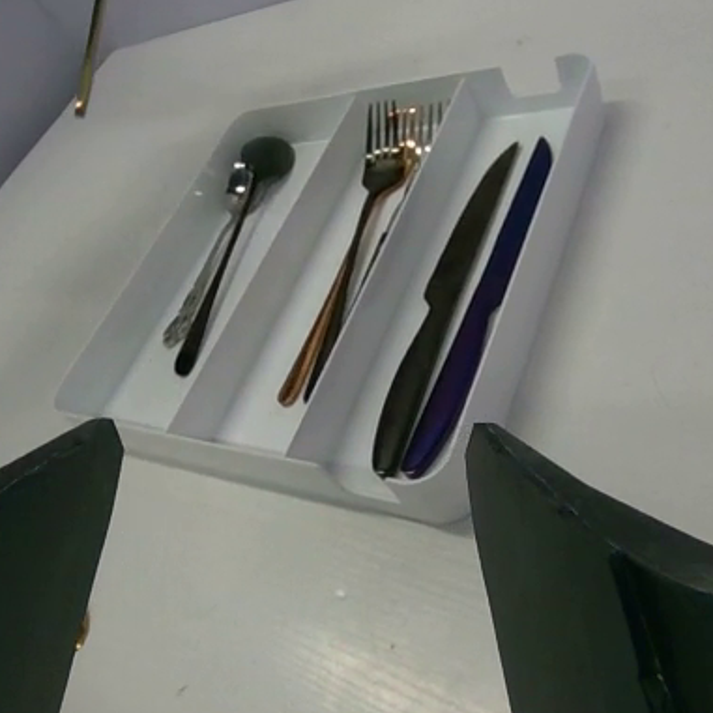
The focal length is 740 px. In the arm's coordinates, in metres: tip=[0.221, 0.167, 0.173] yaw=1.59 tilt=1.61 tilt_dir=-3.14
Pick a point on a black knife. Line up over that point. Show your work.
Black knife: at (403, 403)
Going straight down, the gripper lands at: (532, 679)
Gap right in the picture ≈ -0.035 m
Gap up in the picture ≈ 0.127 m
Picture right, in the arm's axes = (cos(yaw), sin(yaw)) = (cos(1.59), sin(1.59)) = (-0.019, 1.000)
Picture up, in the arm's axes = (-sin(yaw), cos(yaw)) = (-1.000, -0.019)
Move = gap right · picture right + gap up · picture up = -0.035 · (-0.019, 1.000) + 0.127 · (-1.000, -0.019) = (-0.126, -0.037) m
Target = tip + move = (0.221, 0.167) + (-0.126, -0.037) = (0.095, 0.130) m
Distance to move = √((-0.126)² + (-0.037)²) = 0.131 m
Lined up before the move (within 0.02 m)? 0.131 ≥ 0.02, so no
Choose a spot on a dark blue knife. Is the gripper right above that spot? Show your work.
Dark blue knife: at (448, 397)
Going straight down, the gripper lands at: (532, 679)
Gap right in the picture ≈ -0.013 m
Gap up in the picture ≈ 0.122 m
Picture right, in the arm's axes = (cos(yaw), sin(yaw)) = (cos(1.59), sin(1.59)) = (-0.019, 1.000)
Picture up, in the arm's axes = (-sin(yaw), cos(yaw)) = (-1.000, -0.019)
Move = gap right · picture right + gap up · picture up = -0.013 · (-0.019, 1.000) + 0.122 · (-1.000, -0.019) = (-0.122, -0.015) m
Target = tip + move = (0.221, 0.167) + (-0.122, -0.015) = (0.099, 0.152) m
Distance to move = √((-0.122)² + (-0.015)²) = 0.123 m
Lined up (within 0.02 m)? 0.123 ≥ 0.02, so no
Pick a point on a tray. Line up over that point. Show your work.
Tray: at (216, 421)
Going straight down, the gripper lands at: (532, 679)
Gap right in the picture ≈ -0.143 m
Gap up in the picture ≈ 0.153 m
Picture right, in the arm's axes = (cos(yaw), sin(yaw)) = (cos(1.59), sin(1.59)) = (-0.019, 1.000)
Picture up, in the arm's axes = (-sin(yaw), cos(yaw)) = (-1.000, -0.019)
Move = gap right · picture right + gap up · picture up = -0.143 · (-0.019, 1.000) + 0.153 · (-1.000, -0.019) = (-0.150, -0.146) m
Target = tip + move = (0.221, 0.167) + (-0.150, -0.146) = (0.071, 0.021) m
Distance to move = √((-0.150)² + (-0.146)²) = 0.209 m
Lined up before the move (within 0.02 m)? 0.209 ≥ 0.02, so no
